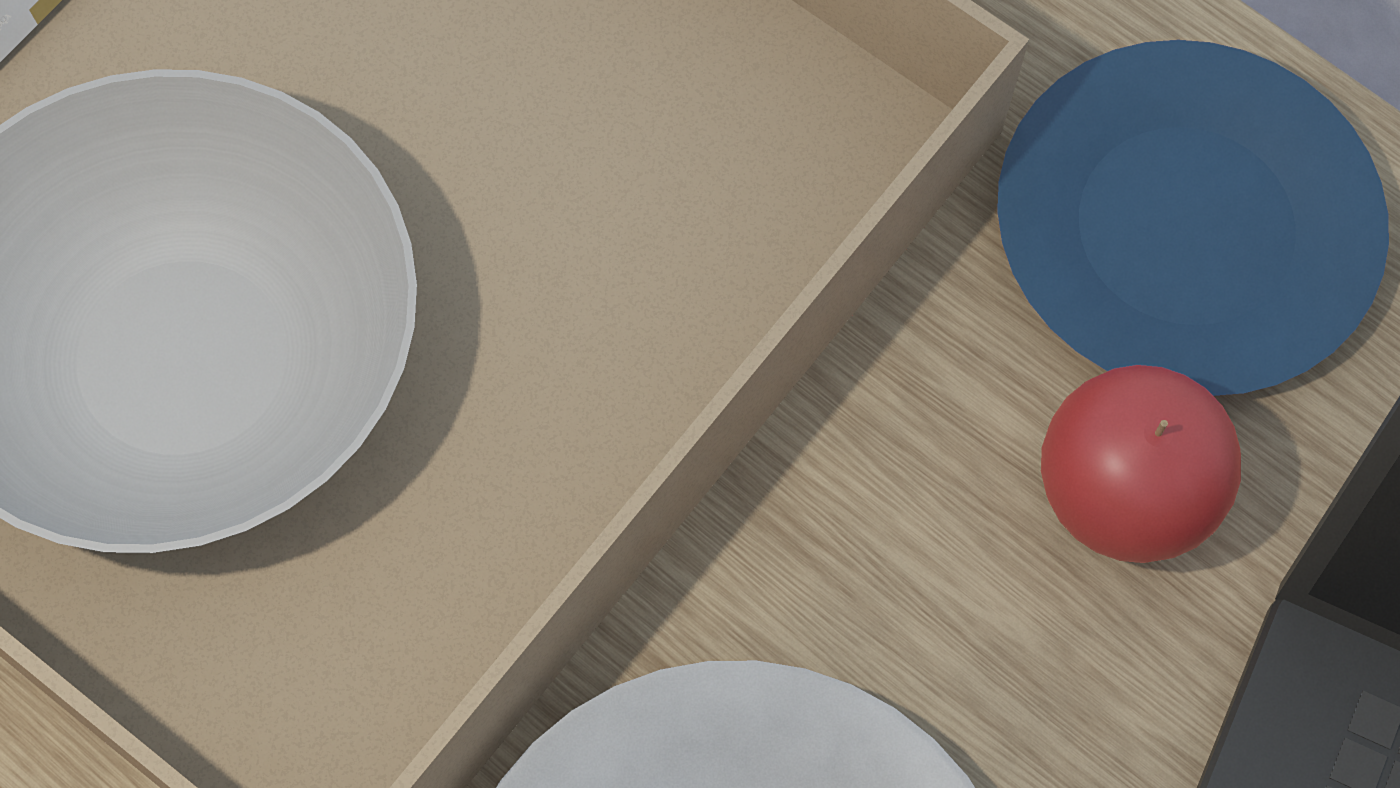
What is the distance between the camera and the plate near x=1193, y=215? 0.927 m
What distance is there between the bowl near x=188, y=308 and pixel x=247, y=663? 0.141 m
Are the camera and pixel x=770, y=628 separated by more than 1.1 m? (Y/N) N
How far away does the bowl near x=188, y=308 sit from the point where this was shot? 0.903 m
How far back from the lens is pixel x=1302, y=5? 1.342 m
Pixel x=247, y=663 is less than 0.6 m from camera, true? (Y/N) N
